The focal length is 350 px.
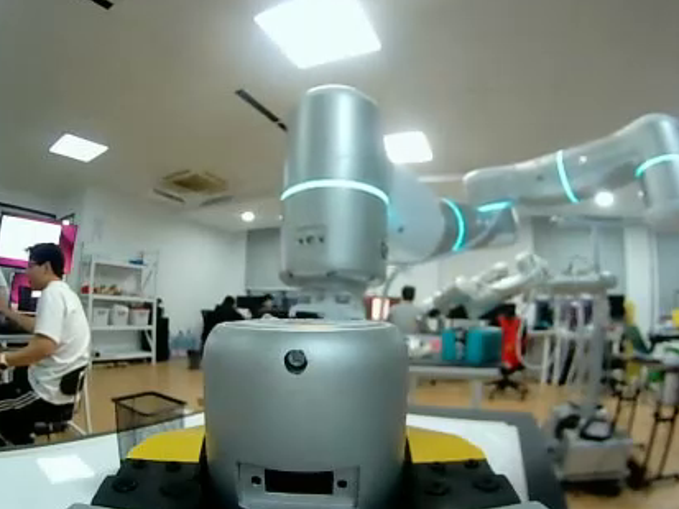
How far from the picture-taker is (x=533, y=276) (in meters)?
1.402

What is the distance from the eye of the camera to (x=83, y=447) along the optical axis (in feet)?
1.121

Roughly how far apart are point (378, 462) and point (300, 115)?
0.305m

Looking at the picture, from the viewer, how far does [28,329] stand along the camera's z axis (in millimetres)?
1420

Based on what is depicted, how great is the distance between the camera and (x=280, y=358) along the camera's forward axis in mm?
70

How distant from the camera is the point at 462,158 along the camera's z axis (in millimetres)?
3539

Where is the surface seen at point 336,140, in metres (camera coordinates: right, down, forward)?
(-0.002, -0.100, 0.293)

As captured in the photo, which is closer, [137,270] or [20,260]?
[20,260]

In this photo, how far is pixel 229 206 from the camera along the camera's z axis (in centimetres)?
517.6

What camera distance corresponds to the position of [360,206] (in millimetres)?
287

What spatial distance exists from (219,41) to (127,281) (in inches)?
155.01

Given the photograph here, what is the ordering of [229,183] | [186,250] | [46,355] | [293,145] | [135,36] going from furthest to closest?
[186,250]
[229,183]
[135,36]
[46,355]
[293,145]

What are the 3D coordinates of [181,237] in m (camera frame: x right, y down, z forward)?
(-2.612, -0.318, 5.381)

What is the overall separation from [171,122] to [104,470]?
319.3 cm

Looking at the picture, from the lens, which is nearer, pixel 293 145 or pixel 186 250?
pixel 293 145

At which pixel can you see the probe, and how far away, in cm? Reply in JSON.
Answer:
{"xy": [304, 449], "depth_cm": 6.5}

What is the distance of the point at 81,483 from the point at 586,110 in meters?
3.461

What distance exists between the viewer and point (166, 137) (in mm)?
3083
